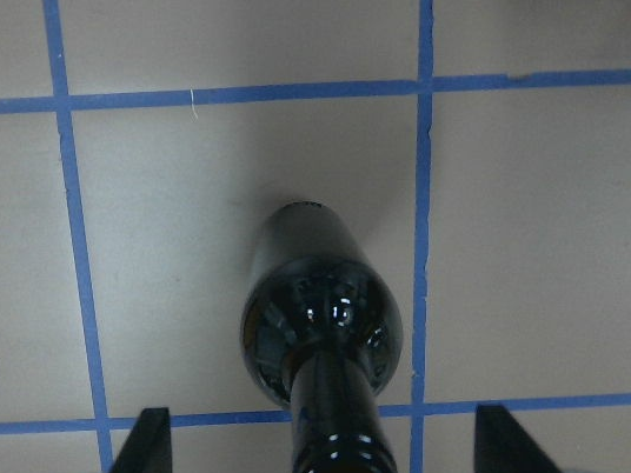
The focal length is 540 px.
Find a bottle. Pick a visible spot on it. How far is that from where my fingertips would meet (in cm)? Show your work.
Where the fingertips would meet: pixel (319, 423), depth ~ 16.0 cm
Bottle: pixel (323, 332), depth ~ 21.0 cm
Ahead = object depth - fingertip depth = 21.0 - 16.0 = 5.0 cm
Right of the fingertips ~ 0.5 cm
Down from the fingertips ~ -1.7 cm
Total distance = sqrt(ahead**2 + right**2 + down**2) = sqrt(5.0**2 + 0.5**2 + (-1.7)**2) = 5.3 cm
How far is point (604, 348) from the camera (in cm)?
40.3
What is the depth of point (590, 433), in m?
0.419
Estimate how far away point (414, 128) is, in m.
0.366
